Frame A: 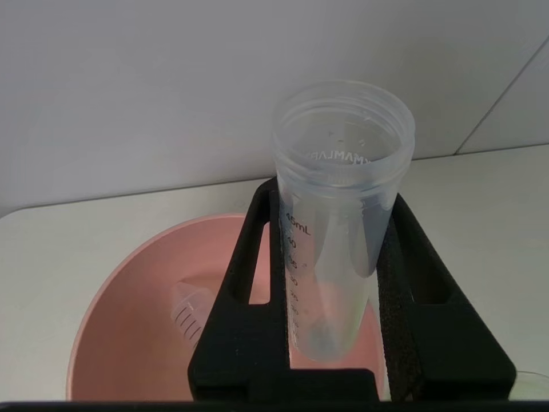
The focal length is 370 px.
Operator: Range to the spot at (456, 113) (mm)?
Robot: The spot at (456, 113) sits about 274 millimeters away.
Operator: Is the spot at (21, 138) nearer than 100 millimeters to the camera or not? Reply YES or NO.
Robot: NO.
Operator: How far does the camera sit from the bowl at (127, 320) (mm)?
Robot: 213 millimeters, roughly.
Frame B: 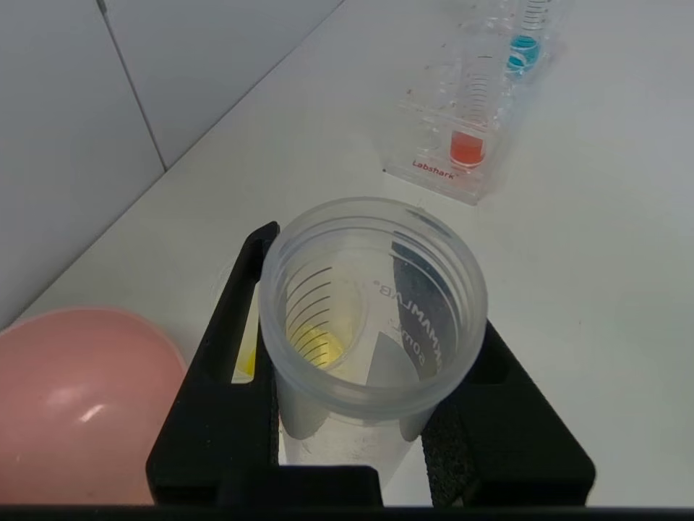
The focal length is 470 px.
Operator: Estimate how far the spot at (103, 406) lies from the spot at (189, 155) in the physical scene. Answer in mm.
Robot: 245 millimeters or so.
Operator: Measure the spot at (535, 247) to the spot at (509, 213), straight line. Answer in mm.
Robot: Straight line: 37 millimeters.
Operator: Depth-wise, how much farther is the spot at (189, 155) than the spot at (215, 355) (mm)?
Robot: Close to 354 millimeters.
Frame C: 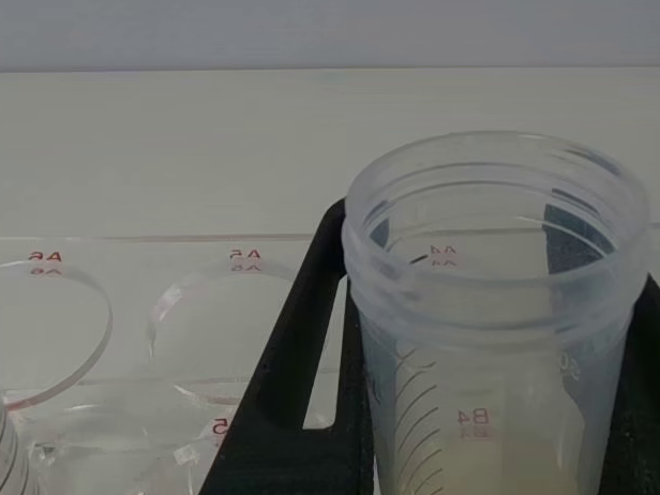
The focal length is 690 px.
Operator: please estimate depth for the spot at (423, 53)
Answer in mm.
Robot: About 387 millimeters from the camera.
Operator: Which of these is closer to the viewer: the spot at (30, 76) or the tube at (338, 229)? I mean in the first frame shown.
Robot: Pretty sure it's the tube at (338, 229).
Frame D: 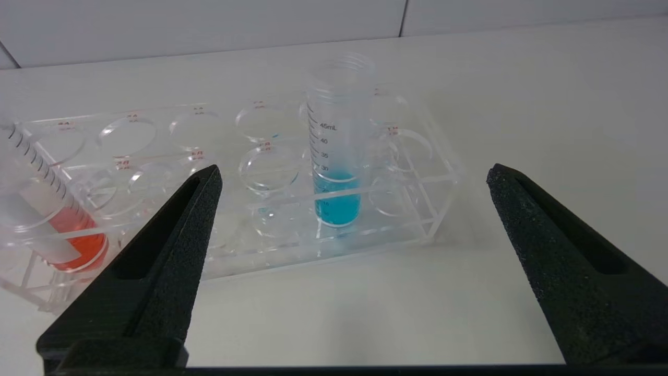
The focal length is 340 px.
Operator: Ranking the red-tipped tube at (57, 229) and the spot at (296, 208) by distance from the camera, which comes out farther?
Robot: I think the spot at (296, 208).
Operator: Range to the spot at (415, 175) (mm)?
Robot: Its depth is about 269 millimeters.
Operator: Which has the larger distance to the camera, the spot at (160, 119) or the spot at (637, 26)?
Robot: The spot at (637, 26), it's more distant.
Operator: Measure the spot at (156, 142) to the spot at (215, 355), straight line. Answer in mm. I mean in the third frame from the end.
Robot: My estimate is 367 millimeters.
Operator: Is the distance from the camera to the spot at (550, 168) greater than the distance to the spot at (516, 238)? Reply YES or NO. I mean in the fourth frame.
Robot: YES.
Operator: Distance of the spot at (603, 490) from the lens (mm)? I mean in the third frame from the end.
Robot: Maybe 296 millimeters.
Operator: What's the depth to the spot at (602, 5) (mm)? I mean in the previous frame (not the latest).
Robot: It's about 360 millimeters away.
